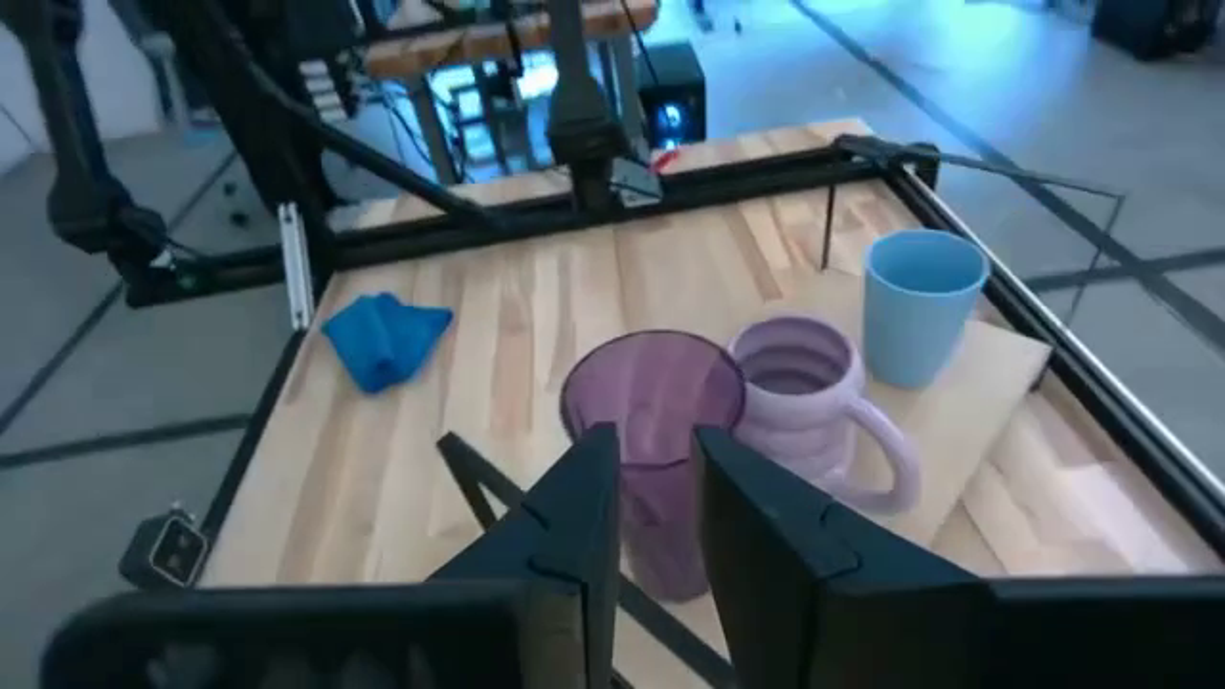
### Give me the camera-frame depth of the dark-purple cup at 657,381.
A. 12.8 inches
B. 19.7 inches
A. 12.8 inches

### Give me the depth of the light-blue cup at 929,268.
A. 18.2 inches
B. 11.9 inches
A. 18.2 inches

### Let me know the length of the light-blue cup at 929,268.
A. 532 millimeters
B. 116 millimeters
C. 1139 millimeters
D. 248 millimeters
B. 116 millimeters

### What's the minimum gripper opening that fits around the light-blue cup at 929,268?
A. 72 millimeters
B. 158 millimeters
A. 72 millimeters

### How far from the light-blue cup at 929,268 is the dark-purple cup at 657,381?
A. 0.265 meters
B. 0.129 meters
A. 0.265 meters

